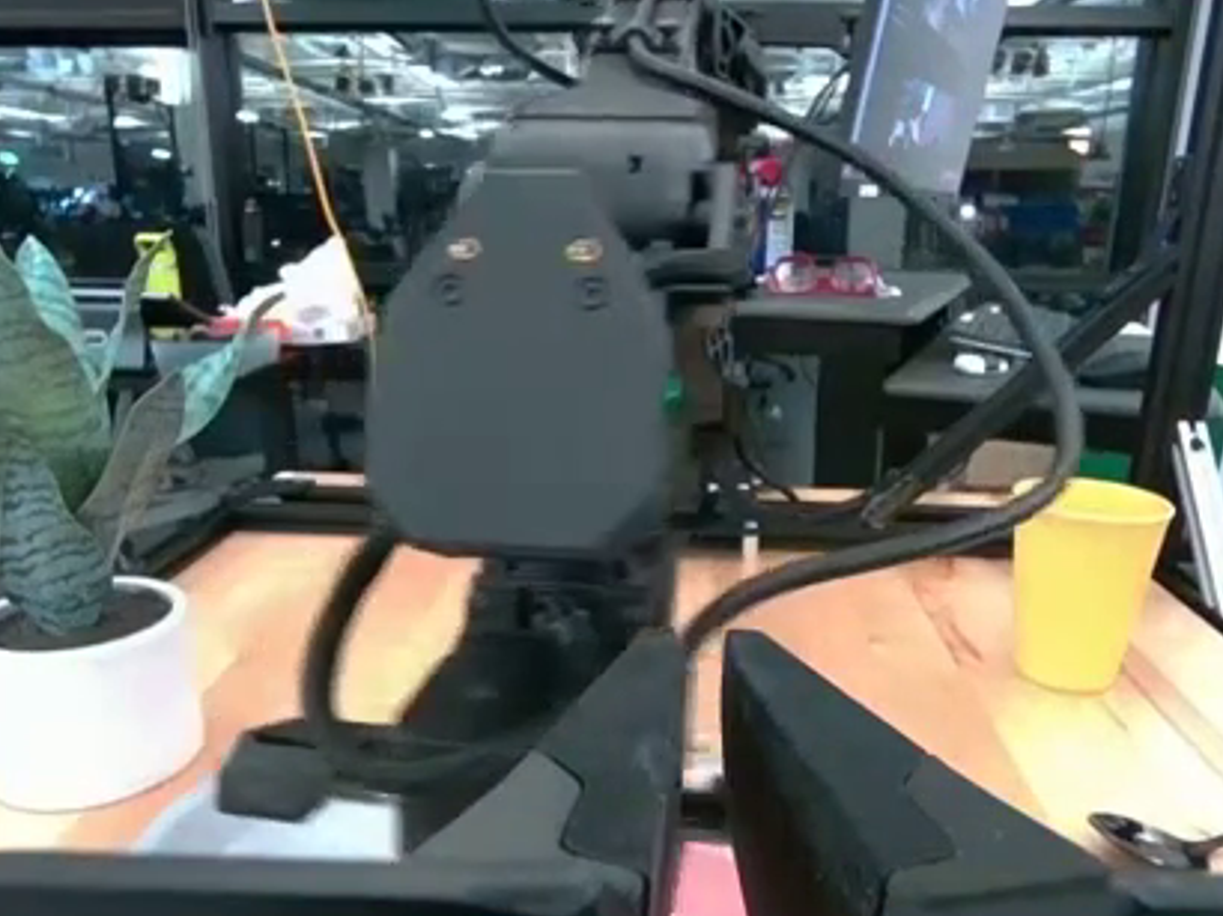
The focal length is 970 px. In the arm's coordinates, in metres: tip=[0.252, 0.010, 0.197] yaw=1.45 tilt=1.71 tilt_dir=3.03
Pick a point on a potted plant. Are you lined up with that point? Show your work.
Potted plant: at (43, 469)
Going straight down, the gripper lands: below the picture
Error right in the picture: about -0.243 m
Error up in the picture: about 0.284 m
Picture right, in the arm's axes = (cos(yaw), sin(yaw)) = (cos(1.45), sin(1.45)) = (0.121, 0.993)
Picture up, in the arm's axes = (-sin(yaw), cos(yaw)) = (-0.993, 0.121)
Move = error right * picture right + error up * picture up = -0.243 * (0.121, 0.993) + 0.284 * (-0.993, 0.121) = (-0.311, -0.207) m
Goal = tip + move = (0.252, 0.010) + (-0.311, -0.207) = (-0.059, -0.197) m
Length of the move = sqrt((-0.311)^2 + (-0.207)^2) = 0.374 m
Lined up (within 0.02 m)? 0.374 >= 0.02, so no
